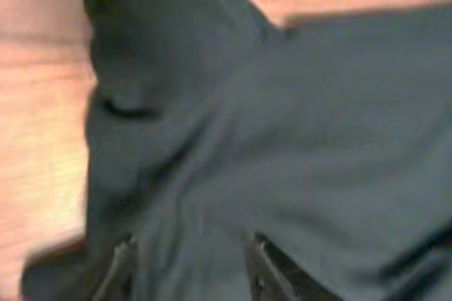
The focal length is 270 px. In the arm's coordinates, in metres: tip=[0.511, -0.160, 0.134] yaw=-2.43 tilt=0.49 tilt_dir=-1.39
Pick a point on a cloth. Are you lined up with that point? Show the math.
Cloth: pixel (271, 130)
Where the gripper would land: (148, 183)
Offset right in the image ≈ 0.113 m
Offset up in the image ≈ 0.047 m
Image right, in the arm's axes = (cos(yaw), sin(yaw)) = (cos(-2.43), sin(-2.43)) = (-0.757, -0.653)
Image up, in the arm's axes = (-sin(yaw), cos(yaw)) = (0.653, -0.757)
Move = offset right · image right + offset up · image up = 0.113 · (-0.757, -0.653) + 0.047 · (0.653, -0.757) = (-0.055, -0.109) m
Target = tip + move = (0.511, -0.160) + (-0.055, -0.109) = (0.456, -0.269) m
Distance to move = √((-0.055)² + (-0.109)²) = 0.122 m
Lined up (within 0.02 m)? 0.122 ≥ 0.02, so no
